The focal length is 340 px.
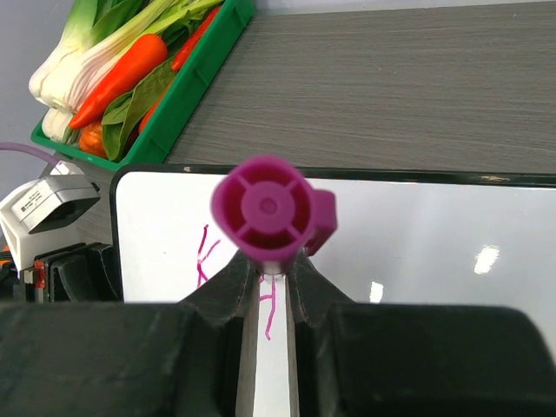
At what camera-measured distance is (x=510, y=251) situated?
0.146 m

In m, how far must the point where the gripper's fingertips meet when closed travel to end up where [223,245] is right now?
0.072

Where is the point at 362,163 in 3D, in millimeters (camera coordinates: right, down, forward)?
(94, -50, 383)

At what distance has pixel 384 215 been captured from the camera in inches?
6.60

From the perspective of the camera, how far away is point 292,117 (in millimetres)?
445

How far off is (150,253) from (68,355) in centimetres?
22.2

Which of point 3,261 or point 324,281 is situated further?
point 3,261

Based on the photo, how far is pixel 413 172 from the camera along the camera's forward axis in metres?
0.158

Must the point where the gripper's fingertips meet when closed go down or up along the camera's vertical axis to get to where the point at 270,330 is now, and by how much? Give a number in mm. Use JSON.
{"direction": "down", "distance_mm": 57}

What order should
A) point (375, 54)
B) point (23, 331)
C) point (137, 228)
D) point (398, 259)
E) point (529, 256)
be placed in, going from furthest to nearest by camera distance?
point (375, 54) → point (137, 228) → point (398, 259) → point (529, 256) → point (23, 331)

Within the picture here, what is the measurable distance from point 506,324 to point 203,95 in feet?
1.755

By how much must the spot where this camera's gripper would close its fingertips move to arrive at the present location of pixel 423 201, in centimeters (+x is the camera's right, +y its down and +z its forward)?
(7.0, -2.1, 0.9)

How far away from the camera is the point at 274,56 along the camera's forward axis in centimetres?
50.4

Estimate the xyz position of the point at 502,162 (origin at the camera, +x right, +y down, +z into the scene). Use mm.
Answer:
(219, -45, 331)

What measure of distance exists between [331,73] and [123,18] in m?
0.304

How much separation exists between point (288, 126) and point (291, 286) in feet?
1.217

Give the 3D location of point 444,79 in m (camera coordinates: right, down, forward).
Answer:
(0.191, -0.149, 0.389)

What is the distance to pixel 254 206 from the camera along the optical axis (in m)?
0.060

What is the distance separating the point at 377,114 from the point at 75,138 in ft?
1.428

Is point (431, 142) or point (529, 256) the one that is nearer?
point (529, 256)

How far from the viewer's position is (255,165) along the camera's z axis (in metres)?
0.061

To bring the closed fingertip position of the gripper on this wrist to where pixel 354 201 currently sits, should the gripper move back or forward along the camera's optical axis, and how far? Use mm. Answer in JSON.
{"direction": "forward", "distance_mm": 23}

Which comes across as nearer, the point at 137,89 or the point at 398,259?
the point at 398,259

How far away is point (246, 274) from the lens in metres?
0.101

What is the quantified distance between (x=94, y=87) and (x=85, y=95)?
1.6cm

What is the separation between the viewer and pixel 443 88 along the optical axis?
0.385 meters

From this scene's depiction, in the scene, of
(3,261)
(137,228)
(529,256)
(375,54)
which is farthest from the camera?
(375,54)
